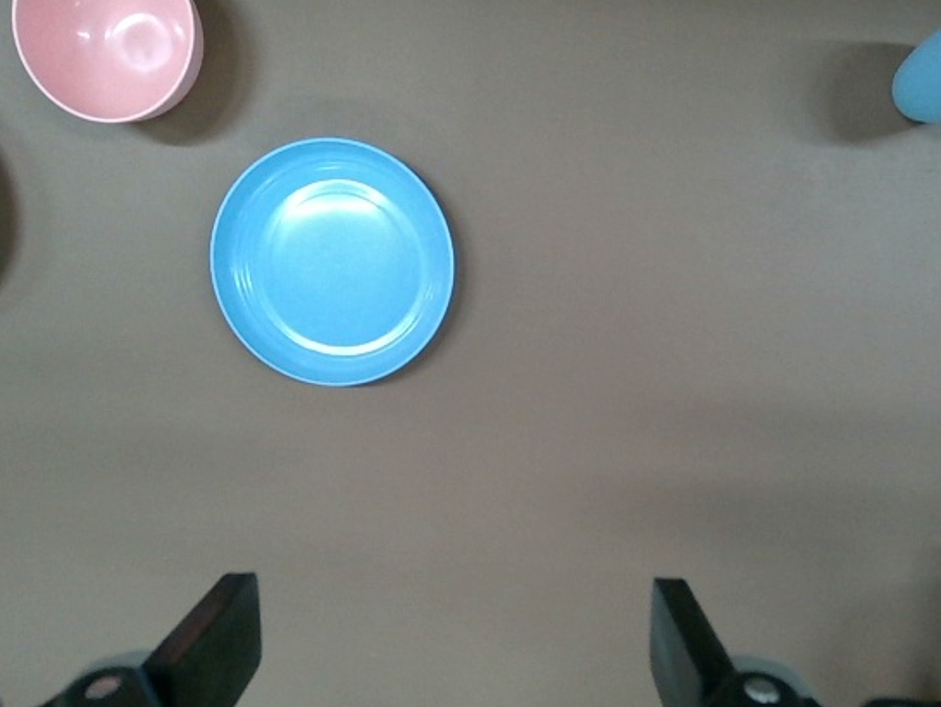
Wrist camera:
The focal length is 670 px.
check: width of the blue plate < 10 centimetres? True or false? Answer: False.
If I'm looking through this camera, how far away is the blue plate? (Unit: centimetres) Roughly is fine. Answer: 55
